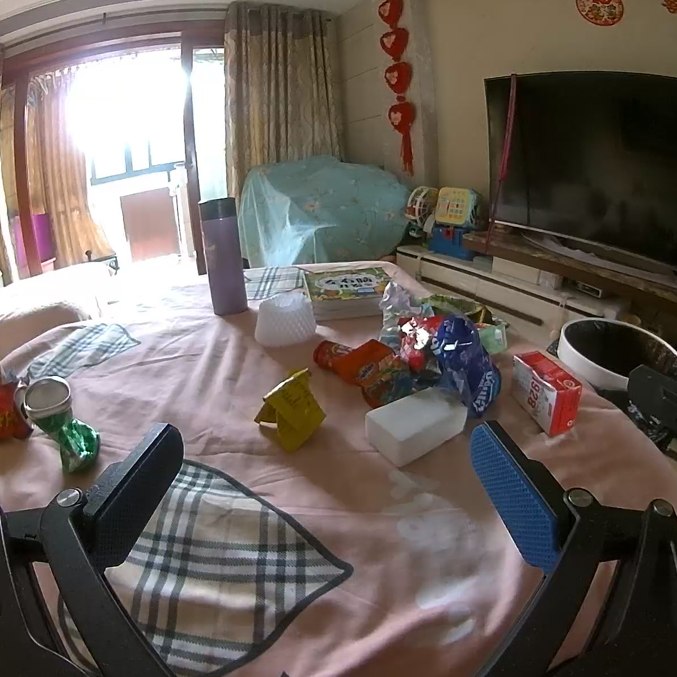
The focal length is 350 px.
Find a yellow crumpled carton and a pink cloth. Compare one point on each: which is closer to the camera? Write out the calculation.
Yellow crumpled carton: at (290, 410), depth ≈ 28.1 cm
Pink cloth: at (238, 359), depth ≈ 43.0 cm
Depths: 28.1 < 43.0
Closer to the camera: yellow crumpled carton
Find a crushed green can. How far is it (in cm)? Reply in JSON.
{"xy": [62, 419], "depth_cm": 21.8}
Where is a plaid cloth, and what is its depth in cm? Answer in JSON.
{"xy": [221, 563], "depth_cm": 17.6}
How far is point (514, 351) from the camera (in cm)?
40.1
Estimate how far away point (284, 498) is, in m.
0.232
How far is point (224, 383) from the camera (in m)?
0.377
